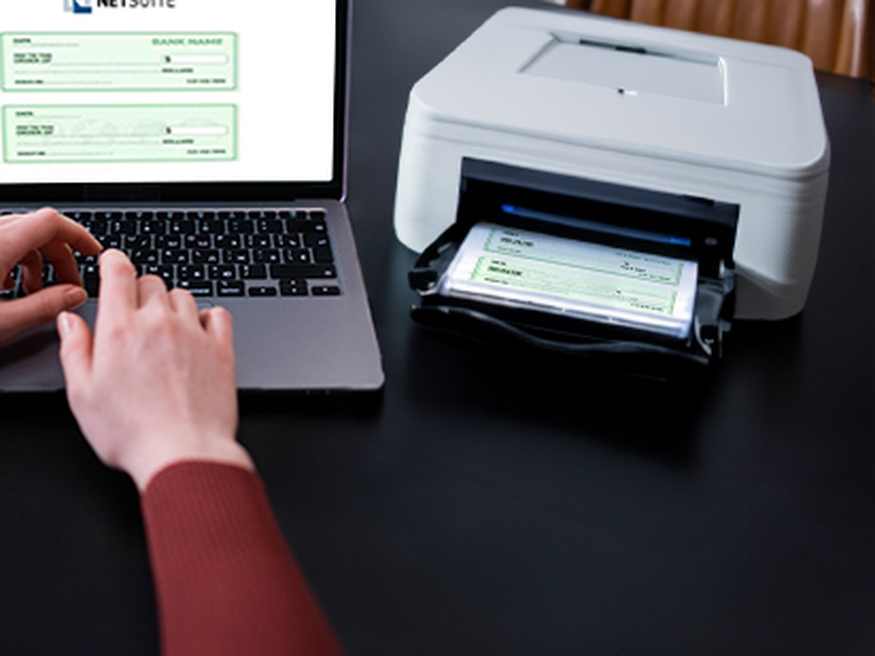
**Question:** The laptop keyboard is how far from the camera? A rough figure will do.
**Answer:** Around 97 centimetres

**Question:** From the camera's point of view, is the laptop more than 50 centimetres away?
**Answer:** Yes

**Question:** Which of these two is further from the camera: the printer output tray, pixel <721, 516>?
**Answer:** The printer output tray

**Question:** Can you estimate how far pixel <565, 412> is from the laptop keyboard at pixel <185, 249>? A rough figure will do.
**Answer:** Around 25 centimetres

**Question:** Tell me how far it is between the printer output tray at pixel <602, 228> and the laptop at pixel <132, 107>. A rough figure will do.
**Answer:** Around 30 centimetres

